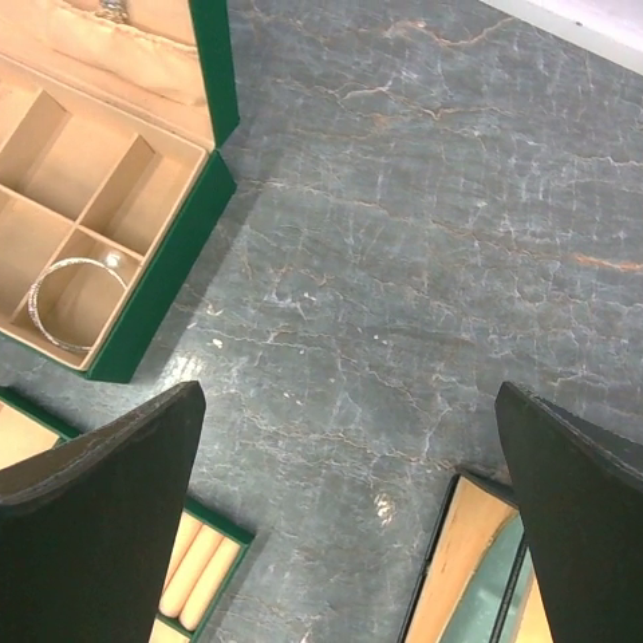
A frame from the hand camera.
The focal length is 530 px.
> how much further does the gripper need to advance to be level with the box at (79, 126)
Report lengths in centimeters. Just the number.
30.4
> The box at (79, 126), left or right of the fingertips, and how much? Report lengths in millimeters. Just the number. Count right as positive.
-213
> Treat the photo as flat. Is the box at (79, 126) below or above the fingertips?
above
